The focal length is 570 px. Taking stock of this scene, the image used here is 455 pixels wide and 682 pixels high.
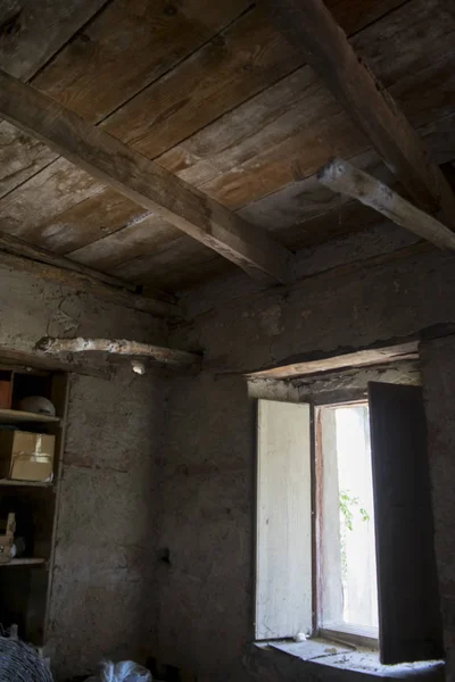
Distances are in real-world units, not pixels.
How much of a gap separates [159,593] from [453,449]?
189cm

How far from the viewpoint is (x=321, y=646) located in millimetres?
2734

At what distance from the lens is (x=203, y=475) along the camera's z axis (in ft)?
10.4

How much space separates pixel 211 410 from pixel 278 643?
1.22 m

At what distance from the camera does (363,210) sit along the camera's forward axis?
2553 mm

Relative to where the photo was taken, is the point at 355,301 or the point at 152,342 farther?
the point at 152,342

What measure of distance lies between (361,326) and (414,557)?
3.31 ft

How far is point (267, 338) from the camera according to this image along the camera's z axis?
3031 mm

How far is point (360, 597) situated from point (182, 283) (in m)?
3.44

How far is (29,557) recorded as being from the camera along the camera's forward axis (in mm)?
2848

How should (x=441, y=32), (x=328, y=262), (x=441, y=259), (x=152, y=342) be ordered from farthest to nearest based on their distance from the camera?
(x=152, y=342)
(x=328, y=262)
(x=441, y=259)
(x=441, y=32)

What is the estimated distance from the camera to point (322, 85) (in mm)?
1850

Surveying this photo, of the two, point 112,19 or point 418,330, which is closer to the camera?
point 112,19

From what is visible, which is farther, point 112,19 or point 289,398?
point 289,398

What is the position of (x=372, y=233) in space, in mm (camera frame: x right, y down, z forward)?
(680, -504, 2678)

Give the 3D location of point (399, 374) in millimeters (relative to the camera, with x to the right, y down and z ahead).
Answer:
(848, 165, 2812)

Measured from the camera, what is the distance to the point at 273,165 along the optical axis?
2266 millimetres

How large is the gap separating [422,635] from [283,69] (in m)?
2.18

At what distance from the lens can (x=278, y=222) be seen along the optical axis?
2.71 m

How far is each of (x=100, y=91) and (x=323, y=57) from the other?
767mm

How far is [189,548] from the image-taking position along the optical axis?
3127mm

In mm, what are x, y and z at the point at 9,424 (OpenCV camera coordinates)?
(-1182, 454, 3100)

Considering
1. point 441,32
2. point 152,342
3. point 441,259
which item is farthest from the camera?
point 152,342
